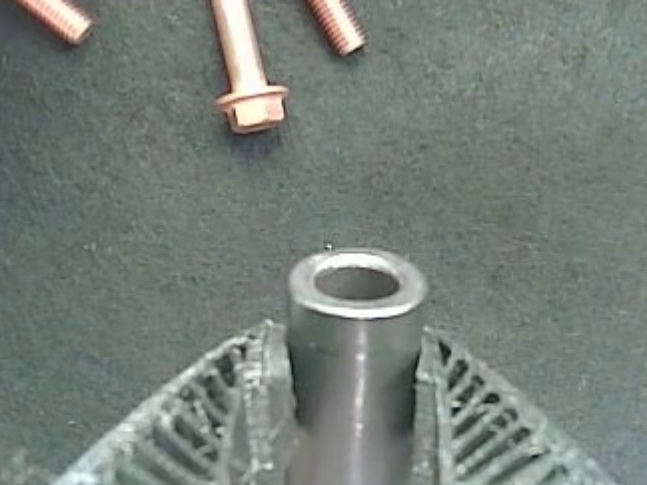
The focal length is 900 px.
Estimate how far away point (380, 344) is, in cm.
12.4
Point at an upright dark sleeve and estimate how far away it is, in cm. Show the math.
Location: (356, 412)
Opposite edges: (292, 390), (414, 390)
Size in pixels = 414 − 292 = 122 px
Actual size ≈ 1.8 cm
Depth = focal length × actual size / size in pixels = 900 × 1.8 / 122 = 13.3 cm
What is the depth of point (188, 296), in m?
0.264
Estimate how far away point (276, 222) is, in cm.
26.4
